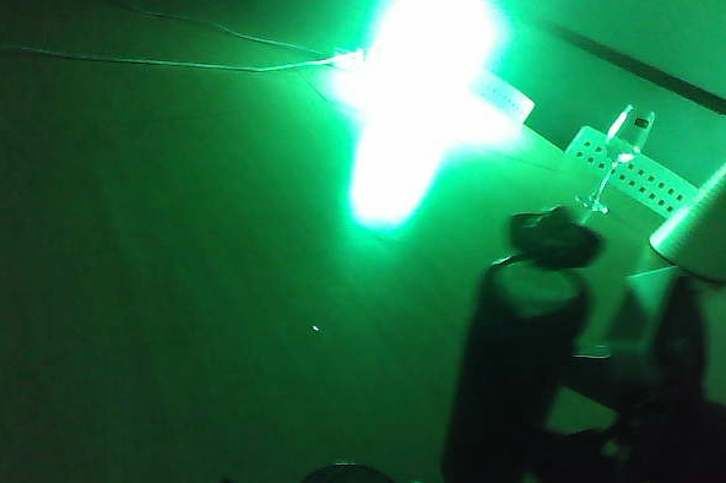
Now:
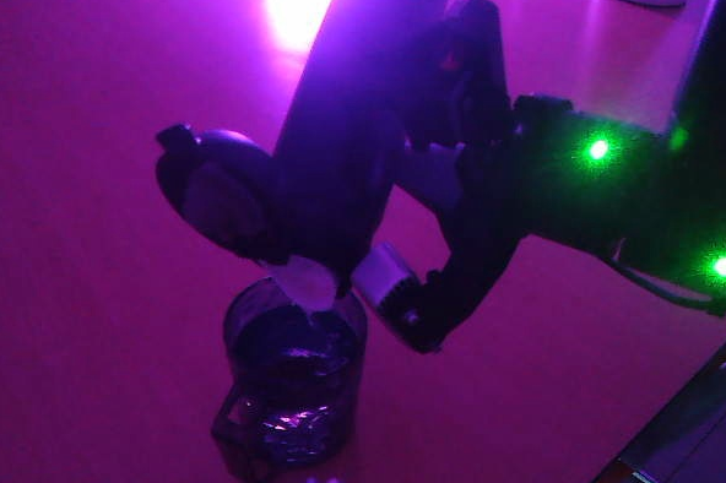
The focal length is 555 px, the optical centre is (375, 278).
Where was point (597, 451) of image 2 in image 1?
out of view
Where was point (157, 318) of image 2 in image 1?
[211, 459]
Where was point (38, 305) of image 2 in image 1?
[110, 416]
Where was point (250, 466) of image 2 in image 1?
out of view
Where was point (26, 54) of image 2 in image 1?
[159, 179]
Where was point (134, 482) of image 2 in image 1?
out of view
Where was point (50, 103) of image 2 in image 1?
[169, 228]
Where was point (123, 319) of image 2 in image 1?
[181, 452]
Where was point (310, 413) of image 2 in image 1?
out of view
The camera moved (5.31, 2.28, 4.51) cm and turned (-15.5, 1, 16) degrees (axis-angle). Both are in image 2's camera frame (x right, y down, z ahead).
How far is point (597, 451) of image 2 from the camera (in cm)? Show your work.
Same point in image 1: out of view, so can't triangulate
Estimated depth ~ 36.2 cm
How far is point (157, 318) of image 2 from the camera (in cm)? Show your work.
Same point in image 1: (211, 459)
Lens distortion: small
Corrected for the turn = (211, 459) rotated by (15.5, -1, -16) degrees = (243, 342)
Parallax in x = 243 - 157 = 86 px
Pixels from centre = 243 - 375 = -132 px
Depth = (focal length * move right - pixels from centre * move ahead) / parallax = (555 * 5.31 - (-132) * 4.51) / 86 = (2947.05 - (-595.32)) / 86 = 3542.37 / 86 = 41.2 cm
